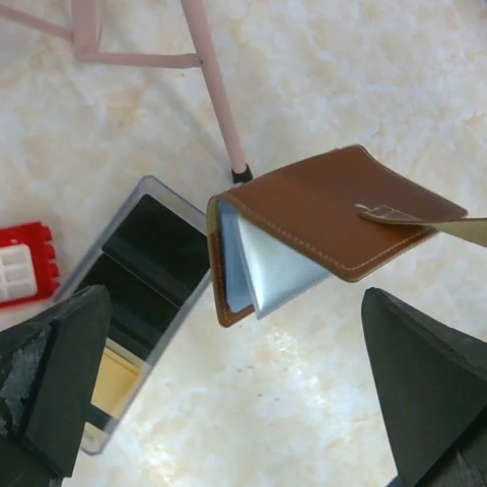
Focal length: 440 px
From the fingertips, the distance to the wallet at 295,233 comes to 4.3 cm.
